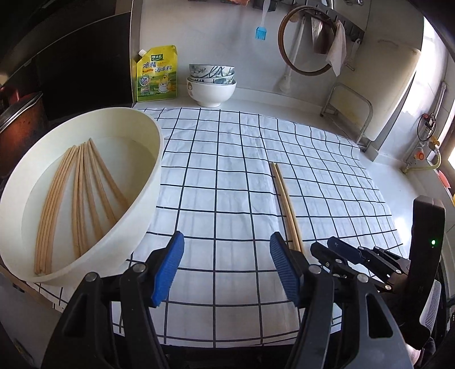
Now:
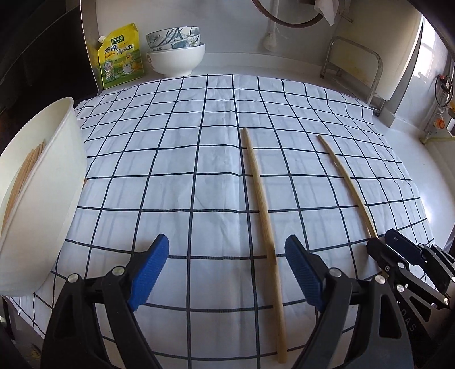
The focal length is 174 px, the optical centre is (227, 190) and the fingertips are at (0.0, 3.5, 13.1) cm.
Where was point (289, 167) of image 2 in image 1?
[302, 191]
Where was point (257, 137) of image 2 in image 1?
[281, 170]
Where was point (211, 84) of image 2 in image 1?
[242, 121]
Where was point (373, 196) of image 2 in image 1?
[353, 212]
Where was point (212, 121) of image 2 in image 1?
[250, 154]
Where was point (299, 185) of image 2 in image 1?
[308, 202]
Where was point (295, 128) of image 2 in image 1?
[304, 164]
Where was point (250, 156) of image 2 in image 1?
[279, 182]
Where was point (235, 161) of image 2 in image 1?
[270, 185]
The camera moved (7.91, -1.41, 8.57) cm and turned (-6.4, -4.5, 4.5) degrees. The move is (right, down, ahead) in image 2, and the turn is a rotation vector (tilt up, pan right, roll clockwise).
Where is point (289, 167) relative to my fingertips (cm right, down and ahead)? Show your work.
Match in image 1: (302, 191)
Lens distortion: too large to triangulate
Estimated depth ≈ 17.3 cm
Right of the camera ≈ 6.5 cm
Down from the camera ≈ -2.4 cm
From the fingertips = (right, down, depth) − fingertips = (6.5, -2.4, 17.3) − (0.0, 3.5, 13.1) = (6.5, -5.9, 4.2) cm
Between the fingers? no
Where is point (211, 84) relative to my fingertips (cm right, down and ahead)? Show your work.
Match in image 1: (242, 121)
Lens distortion: too large to triangulate
Estimated depth ≈ 26.9 cm
Right of the camera ≈ -2.8 cm
Down from the camera ≈ -18.9 cm
From the fingertips = (right, down, depth) − fingertips = (-2.8, -18.9, 26.9) − (0.0, 3.5, 13.1) = (-2.8, -22.4, 13.8) cm
Between the fingers? no
